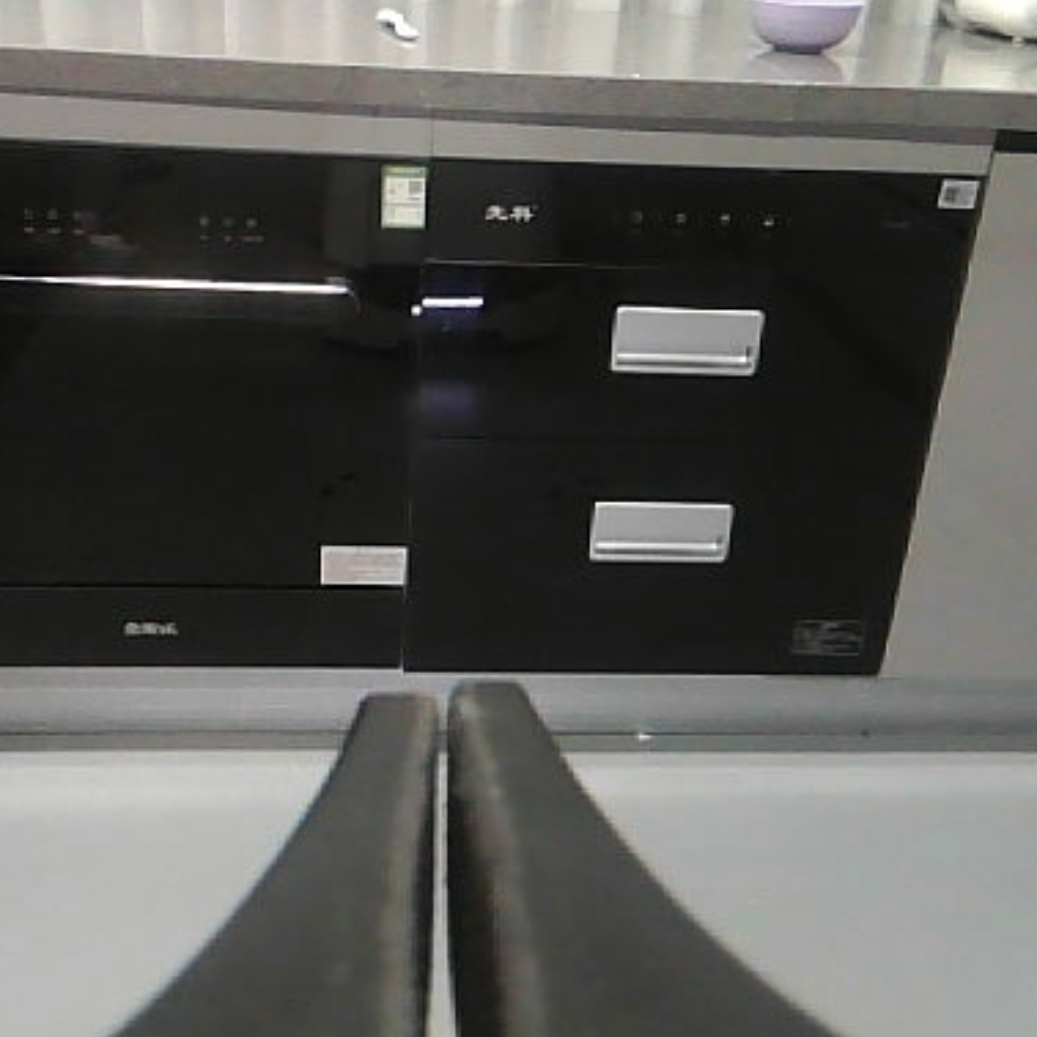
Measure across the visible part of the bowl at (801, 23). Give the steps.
Physical span ≈ 11.0 cm
Edge pixels: (753, 23), (854, 23)
Apparent span = 854 - 753 = 101 px
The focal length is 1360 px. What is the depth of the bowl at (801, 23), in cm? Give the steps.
Depth = focal length × physical span / apparent span = 1360 × 11.0 / 101 = 148.1 cm
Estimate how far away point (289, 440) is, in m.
1.52
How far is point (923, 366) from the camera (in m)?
1.49
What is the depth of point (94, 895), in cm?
145.3
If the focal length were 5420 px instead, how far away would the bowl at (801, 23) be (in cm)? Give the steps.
Depth = focal length × physical span / apparent span = 5420 × 11.0 / 101 = 590.3 cm
